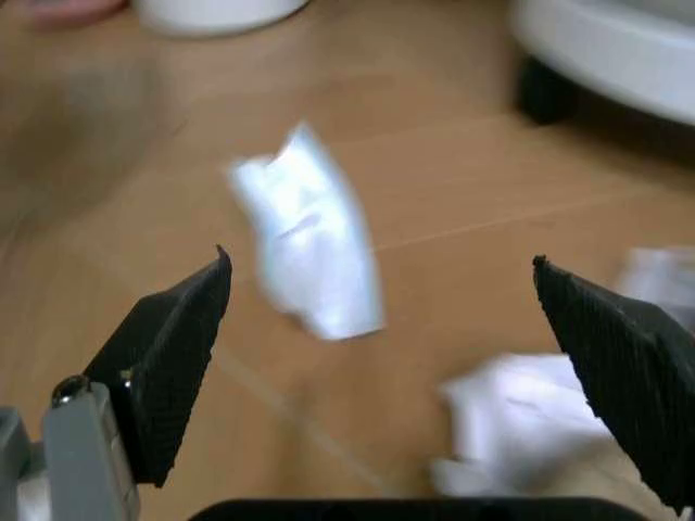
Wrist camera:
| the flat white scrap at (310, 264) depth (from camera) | 0.271 meters |
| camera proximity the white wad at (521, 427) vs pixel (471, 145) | the white wad at (521, 427) |
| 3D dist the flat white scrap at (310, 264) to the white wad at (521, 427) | 0.163 meters |
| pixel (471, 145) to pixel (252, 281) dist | 0.278 meters |
